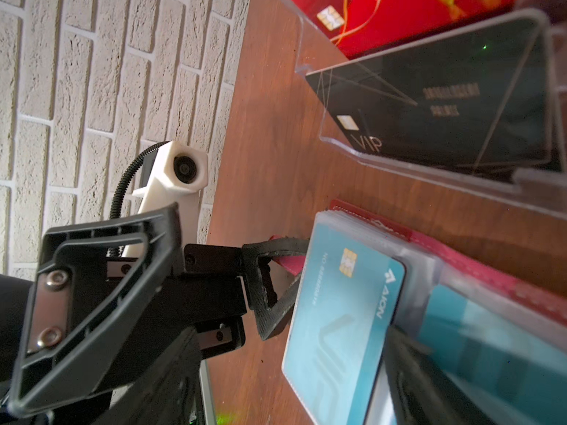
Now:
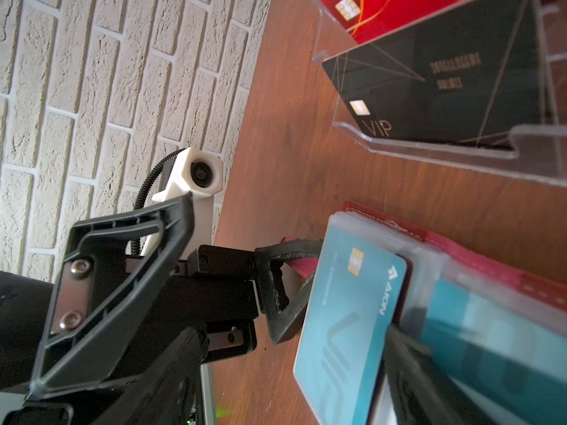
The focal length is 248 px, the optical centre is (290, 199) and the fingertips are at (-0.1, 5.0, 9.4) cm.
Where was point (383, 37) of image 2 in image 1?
[371, 57]
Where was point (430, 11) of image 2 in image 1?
[422, 33]
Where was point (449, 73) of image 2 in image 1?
[444, 100]
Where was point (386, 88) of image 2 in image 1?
[375, 108]
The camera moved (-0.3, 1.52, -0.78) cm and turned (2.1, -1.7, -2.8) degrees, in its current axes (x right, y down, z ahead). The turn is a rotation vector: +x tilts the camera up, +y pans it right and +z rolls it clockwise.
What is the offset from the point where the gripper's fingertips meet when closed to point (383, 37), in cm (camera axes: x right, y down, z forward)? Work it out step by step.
Same point in image 1: (371, 57)
Lens distortion: small
With the camera's turn undone = (371, 57) rotated by (-2.1, 1.7, 2.8) degrees = (384, 72)
Shift in y = 72 - 37 = 35 px
Pixels from centre = 72 - 199 = -127 px
Depth = (focal length * move down - pixels from centre * move ahead) / shift = (248 * 1.52 - (-127) * (-0.78)) / 35 = (376.96 - 99.06) / 35 = 277.9 / 35 = 7.9 cm
Right of the camera ≈ 3.0 cm
Down from the camera ≈ -4.9 cm
From the fingertips = (right, down, depth) - fingertips = (3.0, -4.9, 7.9) - (-0.1, 5.0, 9.4) = (3.1, -9.9, -1.5) cm
Between the fingers? no
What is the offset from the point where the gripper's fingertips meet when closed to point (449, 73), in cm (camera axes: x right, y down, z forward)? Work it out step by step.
Same point in image 1: (444, 100)
Lens distortion: small
With the camera's turn undone = (444, 100) rotated by (-2.1, 1.7, 2.8) degrees = (457, 116)
Shift in y = 116 - 73 = 43 px
Pixels from centre = 116 - 199 = -83 px
Depth = (focal length * move down - pixels from centre * move ahead) / shift = (248 * 1.52 - (-83) * (-0.78)) / 43 = (376.96 - 64.74) / 43 = 312.22 / 43 = 7.3 cm
Right of the camera ≈ 4.7 cm
Down from the camera ≈ -3.5 cm
From the fingertips = (right, down, depth) - fingertips = (4.7, -3.5, 7.3) - (-0.1, 5.0, 9.4) = (4.8, -8.5, -2.1) cm
Between the fingers? no
